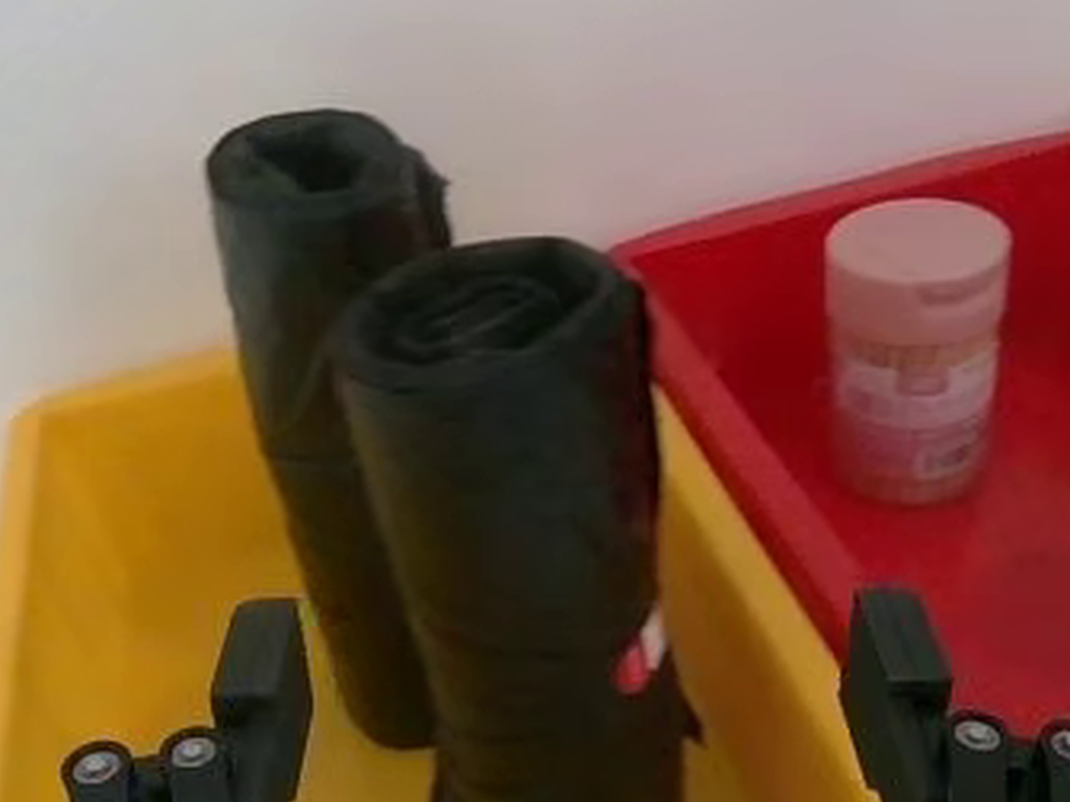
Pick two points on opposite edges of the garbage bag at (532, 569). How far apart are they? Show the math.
Actual span ≈ 4.3 cm
Endpoints: (401, 582), (655, 557)
Apparent span = √((655 - 401)² + (582 - 557)²) = 255 px
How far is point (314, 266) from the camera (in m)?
0.247
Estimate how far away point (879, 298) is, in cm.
35.3
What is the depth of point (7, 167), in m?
0.328
